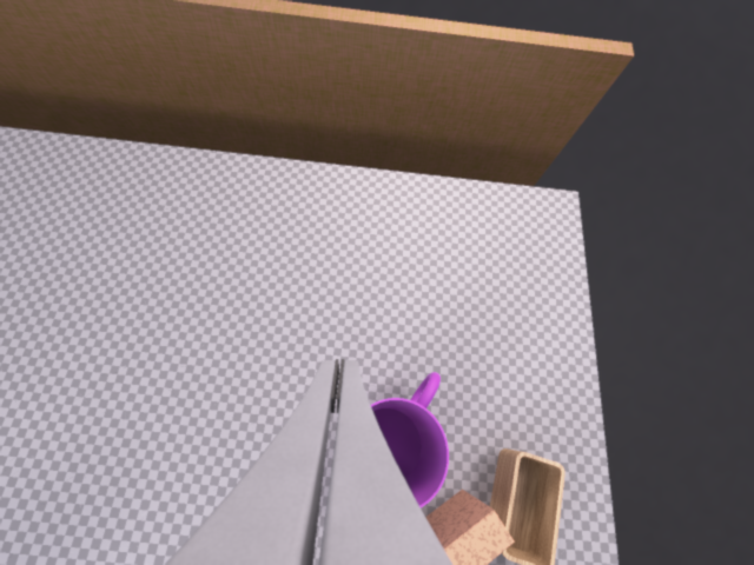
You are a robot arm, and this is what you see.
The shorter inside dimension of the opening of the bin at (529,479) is 3.7 centimeters.
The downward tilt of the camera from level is 70°.
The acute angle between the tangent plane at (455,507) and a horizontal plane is 90°.
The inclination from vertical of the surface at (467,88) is 0°.
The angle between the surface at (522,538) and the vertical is 90°.
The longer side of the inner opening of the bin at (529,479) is 7.8 centimeters.
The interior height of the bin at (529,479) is 4.1 centimeters.
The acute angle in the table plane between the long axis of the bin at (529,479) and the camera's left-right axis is 73°.
